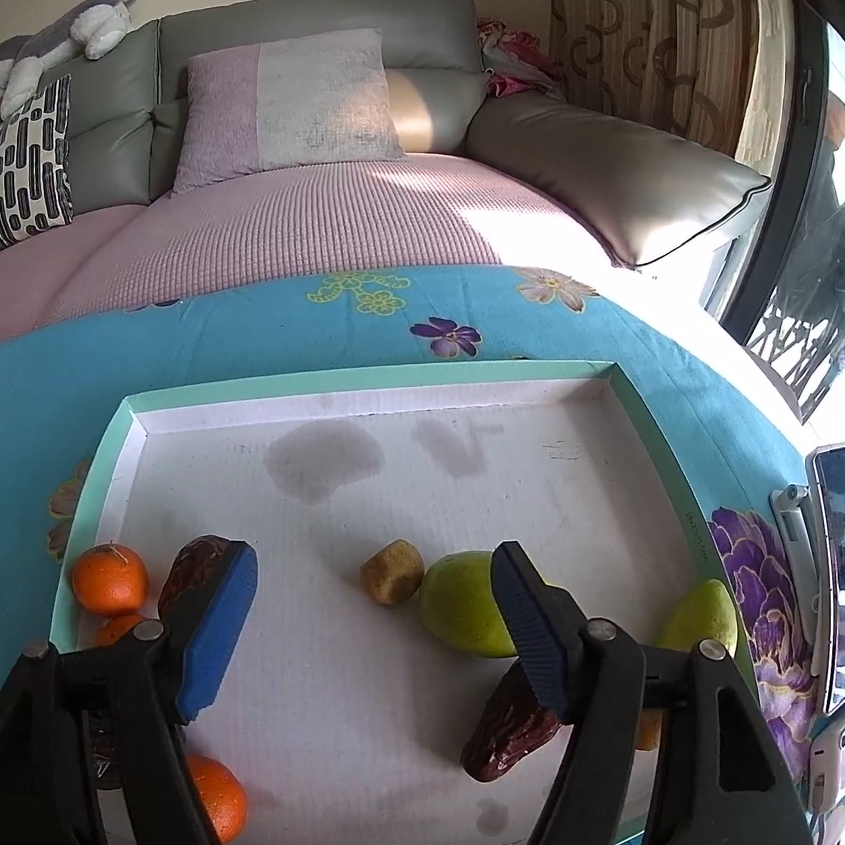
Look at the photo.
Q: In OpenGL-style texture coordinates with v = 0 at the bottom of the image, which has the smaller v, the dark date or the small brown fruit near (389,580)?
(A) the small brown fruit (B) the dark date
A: B
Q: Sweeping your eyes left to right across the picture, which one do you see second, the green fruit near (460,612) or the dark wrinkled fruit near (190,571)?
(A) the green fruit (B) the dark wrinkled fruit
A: A
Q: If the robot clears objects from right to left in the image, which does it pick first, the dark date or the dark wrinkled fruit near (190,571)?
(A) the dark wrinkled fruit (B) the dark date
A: B
